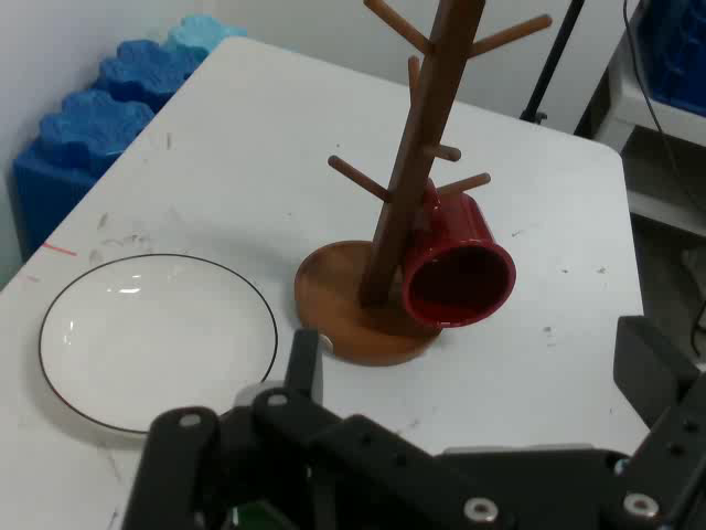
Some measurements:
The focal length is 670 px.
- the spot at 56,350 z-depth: 20.7 in
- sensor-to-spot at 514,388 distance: 24.7 in
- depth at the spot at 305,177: 31.1 in
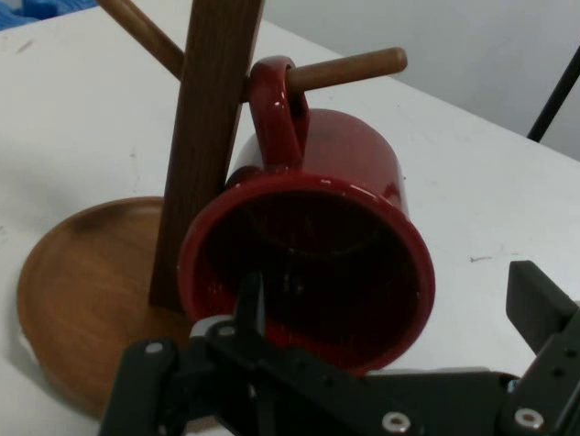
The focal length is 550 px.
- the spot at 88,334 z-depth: 10.2 in
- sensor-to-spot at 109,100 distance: 17.9 in
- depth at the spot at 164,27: 23.4 in
